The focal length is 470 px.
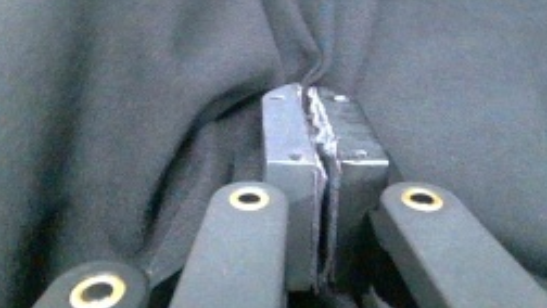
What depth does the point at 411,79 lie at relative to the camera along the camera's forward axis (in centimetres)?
13.9

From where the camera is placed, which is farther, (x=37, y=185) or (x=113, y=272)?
(x=37, y=185)

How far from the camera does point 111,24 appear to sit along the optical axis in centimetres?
10.1

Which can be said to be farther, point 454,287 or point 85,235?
point 85,235

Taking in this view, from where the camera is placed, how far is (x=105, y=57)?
10.0 centimetres

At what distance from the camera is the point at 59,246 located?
96 millimetres

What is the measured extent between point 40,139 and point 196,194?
0.109 feet

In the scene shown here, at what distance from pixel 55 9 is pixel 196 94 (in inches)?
1.34

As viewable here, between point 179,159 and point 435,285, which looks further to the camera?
point 179,159

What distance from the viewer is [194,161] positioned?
4.22 inches

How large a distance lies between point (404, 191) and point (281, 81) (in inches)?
2.06

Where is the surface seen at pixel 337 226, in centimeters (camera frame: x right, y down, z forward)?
(1.1, 1.3, 8.6)

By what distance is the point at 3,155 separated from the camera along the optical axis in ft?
0.29

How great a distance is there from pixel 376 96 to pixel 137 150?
6.9 cm

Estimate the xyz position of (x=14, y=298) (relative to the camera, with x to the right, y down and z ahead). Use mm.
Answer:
(-50, 28, 92)

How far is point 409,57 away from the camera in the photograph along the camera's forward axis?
142mm

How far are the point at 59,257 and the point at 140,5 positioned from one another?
2.24 inches

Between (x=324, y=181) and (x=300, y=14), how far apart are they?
55 mm

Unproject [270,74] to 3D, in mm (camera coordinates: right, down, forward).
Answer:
(-1, -20, 117)

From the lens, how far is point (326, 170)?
0.09 metres

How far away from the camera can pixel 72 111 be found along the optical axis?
0.10 m
